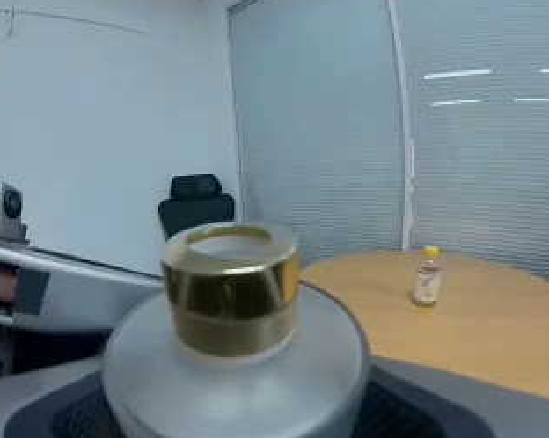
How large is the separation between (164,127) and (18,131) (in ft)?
2.894

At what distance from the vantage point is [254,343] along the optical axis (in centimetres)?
6.6

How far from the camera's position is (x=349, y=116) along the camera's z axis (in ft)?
4.505

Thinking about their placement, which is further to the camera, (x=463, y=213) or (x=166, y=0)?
(x=166, y=0)

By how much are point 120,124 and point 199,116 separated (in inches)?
23.09

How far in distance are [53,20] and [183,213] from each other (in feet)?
4.799

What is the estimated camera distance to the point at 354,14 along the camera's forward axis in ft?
4.030

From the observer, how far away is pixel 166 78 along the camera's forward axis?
1568 millimetres

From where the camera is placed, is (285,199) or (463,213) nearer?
(463,213)

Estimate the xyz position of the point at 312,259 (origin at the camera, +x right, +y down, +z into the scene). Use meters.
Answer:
(0.239, 0.253, 1.650)

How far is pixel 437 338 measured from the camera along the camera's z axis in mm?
566

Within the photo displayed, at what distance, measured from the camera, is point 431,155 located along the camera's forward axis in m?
1.182

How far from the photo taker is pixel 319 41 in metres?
1.368

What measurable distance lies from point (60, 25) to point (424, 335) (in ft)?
7.072

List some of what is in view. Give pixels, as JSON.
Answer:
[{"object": "frosted grey container", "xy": [233, 387]}]

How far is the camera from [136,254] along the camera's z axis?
151.7 centimetres

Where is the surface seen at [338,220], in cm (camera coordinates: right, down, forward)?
(36.9, 1.0, 151.4)

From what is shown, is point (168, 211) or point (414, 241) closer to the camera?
point (414, 241)
